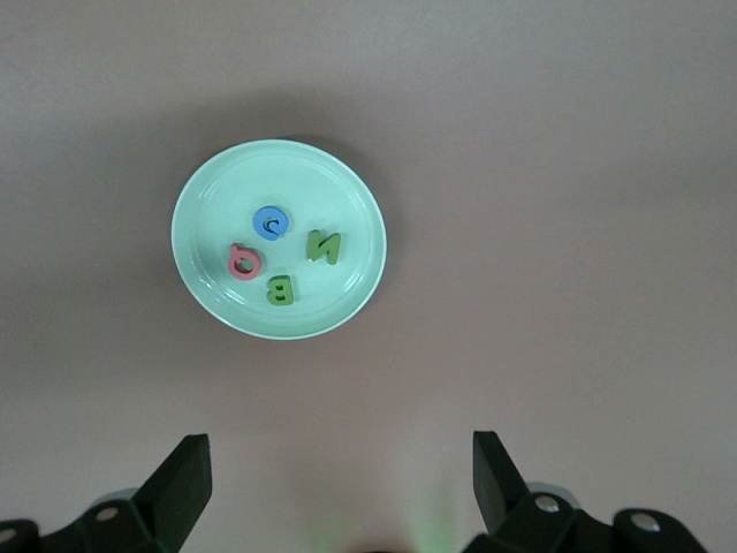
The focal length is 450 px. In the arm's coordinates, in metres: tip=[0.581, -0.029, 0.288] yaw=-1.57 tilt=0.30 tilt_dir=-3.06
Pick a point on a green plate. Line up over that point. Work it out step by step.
Green plate: pixel (340, 190)
Where the gripper would land: (348, 218)
Error right in the picture ~ -0.007 m
Error up in the picture ~ 0.027 m
Picture right, in the arm's axes = (cos(yaw), sin(yaw)) = (cos(-1.57), sin(-1.57)) = (0.001, -1.000)
Picture up, in the arm's axes = (-sin(yaw), cos(yaw)) = (1.000, 0.001)
Move = error right * picture right + error up * picture up = -0.007 * (0.001, -1.000) + 0.027 * (1.000, 0.001) = (0.027, 0.007) m
Target = tip + move = (0.581, -0.029) + (0.027, 0.007) = (0.608, -0.022) m
Length of the move = sqrt(0.027**2 + 0.007**2) = 0.028 m
Lined up before moving (within 0.02 m)? 0.028 >= 0.02, so no
